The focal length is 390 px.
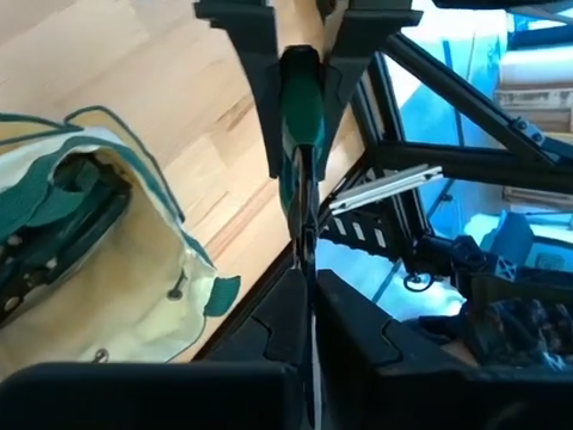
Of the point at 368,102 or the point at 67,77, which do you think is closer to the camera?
the point at 67,77

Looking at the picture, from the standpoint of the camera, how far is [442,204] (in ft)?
9.027

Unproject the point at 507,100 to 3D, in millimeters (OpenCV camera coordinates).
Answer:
(1688, -870, 3006)

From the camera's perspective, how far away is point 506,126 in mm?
414

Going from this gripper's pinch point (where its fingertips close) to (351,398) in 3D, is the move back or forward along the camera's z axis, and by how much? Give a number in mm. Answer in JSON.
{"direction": "back", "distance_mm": 40}

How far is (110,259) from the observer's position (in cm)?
30.2

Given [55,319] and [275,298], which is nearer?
[275,298]

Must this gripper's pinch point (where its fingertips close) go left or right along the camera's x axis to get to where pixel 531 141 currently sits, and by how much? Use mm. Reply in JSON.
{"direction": "right", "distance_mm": 249}

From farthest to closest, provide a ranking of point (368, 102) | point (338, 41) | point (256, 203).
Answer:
1. point (368, 102)
2. point (256, 203)
3. point (338, 41)

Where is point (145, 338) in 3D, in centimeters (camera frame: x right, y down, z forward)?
(-8.8, 7.7, 23.6)

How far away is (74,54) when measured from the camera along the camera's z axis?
0.285m

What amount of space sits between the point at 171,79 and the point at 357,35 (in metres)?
0.245

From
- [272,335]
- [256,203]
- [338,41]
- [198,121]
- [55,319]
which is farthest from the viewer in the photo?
[256,203]

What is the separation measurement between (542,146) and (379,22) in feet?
1.168

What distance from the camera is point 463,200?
294.7 centimetres

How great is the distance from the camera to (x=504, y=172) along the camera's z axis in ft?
1.473

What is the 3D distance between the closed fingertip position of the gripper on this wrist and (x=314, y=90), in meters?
0.084

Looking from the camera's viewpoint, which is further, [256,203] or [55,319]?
[256,203]

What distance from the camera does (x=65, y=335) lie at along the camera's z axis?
24.6 centimetres

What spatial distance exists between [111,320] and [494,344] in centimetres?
55.6

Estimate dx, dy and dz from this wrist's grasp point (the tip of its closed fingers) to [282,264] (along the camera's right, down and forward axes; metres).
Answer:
(-0.011, 0.044, 0.389)

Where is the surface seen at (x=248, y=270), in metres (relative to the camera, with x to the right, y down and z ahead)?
(-0.045, 0.066, 0.460)

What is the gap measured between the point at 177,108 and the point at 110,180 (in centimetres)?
10.1

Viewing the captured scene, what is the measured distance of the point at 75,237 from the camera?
0.960 ft

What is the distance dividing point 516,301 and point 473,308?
6.2 centimetres

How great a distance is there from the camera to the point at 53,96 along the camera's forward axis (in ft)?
0.919

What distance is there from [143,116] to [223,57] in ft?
0.336
